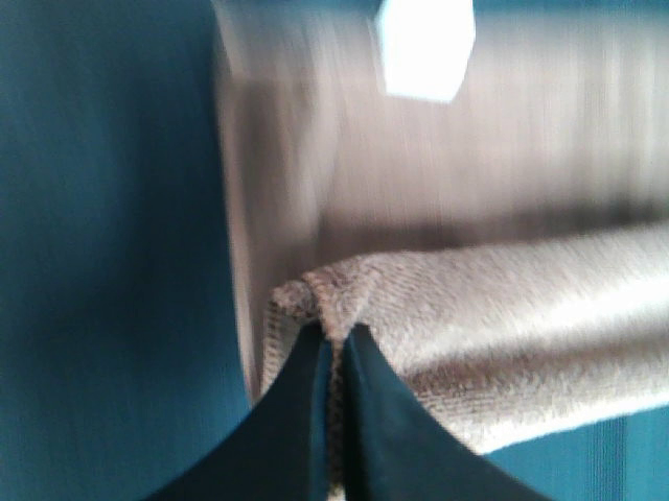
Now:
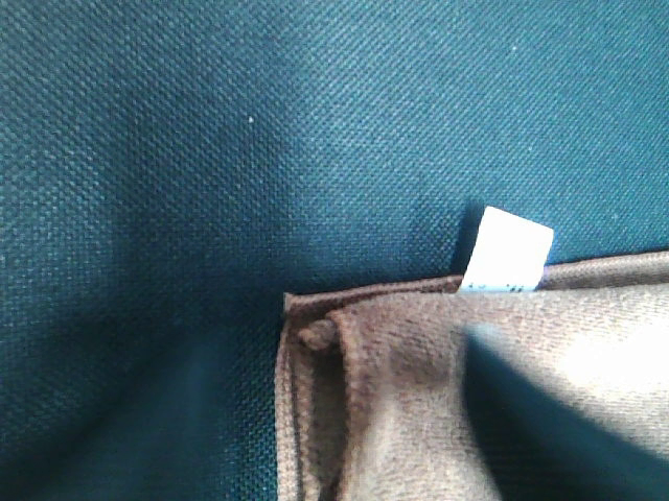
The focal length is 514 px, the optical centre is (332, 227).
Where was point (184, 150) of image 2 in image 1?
out of view
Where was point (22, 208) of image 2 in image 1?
out of view
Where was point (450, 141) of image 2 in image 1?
out of view
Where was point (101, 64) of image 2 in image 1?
out of view
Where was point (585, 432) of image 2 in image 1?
on the gripper
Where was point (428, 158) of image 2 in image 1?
out of view
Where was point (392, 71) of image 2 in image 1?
out of view
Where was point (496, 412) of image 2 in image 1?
on the gripper
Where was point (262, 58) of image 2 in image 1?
out of view
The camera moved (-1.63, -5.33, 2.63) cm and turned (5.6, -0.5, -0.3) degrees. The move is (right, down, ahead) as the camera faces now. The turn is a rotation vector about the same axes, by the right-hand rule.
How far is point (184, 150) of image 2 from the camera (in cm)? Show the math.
In image 1: out of view, so can't triangulate
Depth ≈ 13.9 cm
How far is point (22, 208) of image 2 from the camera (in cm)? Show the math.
In image 1: out of view, so can't triangulate
Depth ≈ 12.6 cm
